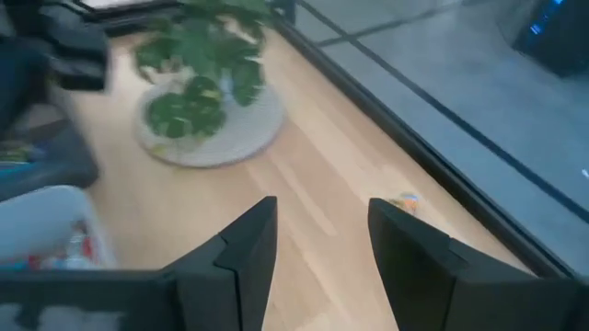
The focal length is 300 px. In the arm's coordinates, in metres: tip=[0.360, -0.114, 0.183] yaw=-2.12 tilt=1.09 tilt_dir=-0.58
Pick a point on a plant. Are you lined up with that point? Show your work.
Plant: at (198, 87)
Where the gripper would land if lowered straight down: below the picture
Error right in the picture ≈ -0.110 m
Error up in the picture ≈ 0.221 m
Picture right, in the arm's axes = (cos(yaw), sin(yaw)) = (cos(-2.12), sin(-2.12)) = (-0.522, -0.853)
Picture up, in the arm's axes = (-sin(yaw), cos(yaw)) = (0.853, -0.522)
Move = error right * picture right + error up * picture up = -0.110 * (-0.522, -0.853) + 0.221 * (0.853, -0.522) = (0.246, -0.022) m
Goal = tip + move = (0.360, -0.114) + (0.246, -0.022) = (0.606, -0.136) m
Distance to move = sqrt(0.246^2 + (-0.022)^2) = 0.247 m
Lined up (within 0.02 m)? 0.247 >= 0.02, so no
